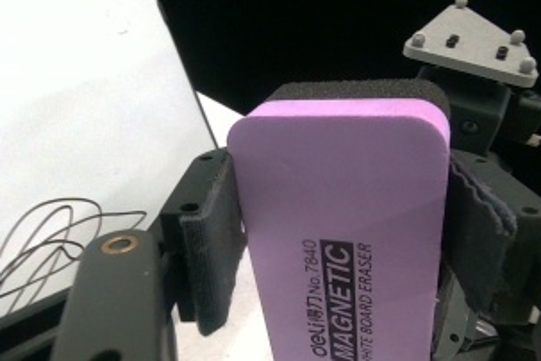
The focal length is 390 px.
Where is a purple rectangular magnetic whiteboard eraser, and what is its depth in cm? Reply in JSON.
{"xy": [341, 158], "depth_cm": 8.6}
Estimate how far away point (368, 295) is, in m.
0.10
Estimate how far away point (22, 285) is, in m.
0.16
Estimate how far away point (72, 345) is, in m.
0.05
